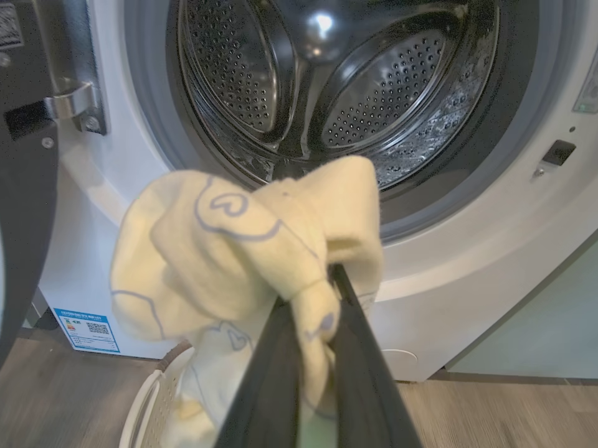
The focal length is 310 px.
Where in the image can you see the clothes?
[231, 248]

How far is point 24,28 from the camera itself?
0.160 m

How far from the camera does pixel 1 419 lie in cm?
41.9

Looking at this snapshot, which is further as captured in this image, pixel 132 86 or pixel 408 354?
pixel 408 354

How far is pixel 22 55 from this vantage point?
0.537ft

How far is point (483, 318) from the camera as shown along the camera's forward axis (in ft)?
1.297

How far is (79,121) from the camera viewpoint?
0.781 feet

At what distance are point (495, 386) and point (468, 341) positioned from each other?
0.260 meters

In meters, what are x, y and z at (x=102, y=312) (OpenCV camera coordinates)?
(-0.249, 0.112, 0.400)

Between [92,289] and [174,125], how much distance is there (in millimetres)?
242

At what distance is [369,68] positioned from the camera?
20.45 inches

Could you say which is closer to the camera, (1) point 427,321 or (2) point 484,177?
(2) point 484,177

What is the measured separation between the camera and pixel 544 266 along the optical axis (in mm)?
323

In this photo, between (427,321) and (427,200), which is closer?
(427,200)

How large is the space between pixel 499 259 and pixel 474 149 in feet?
0.423

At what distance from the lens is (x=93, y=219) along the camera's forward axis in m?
0.290

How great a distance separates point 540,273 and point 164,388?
46.0cm

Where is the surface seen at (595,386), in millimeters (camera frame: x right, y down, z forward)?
(672, 372, 626)
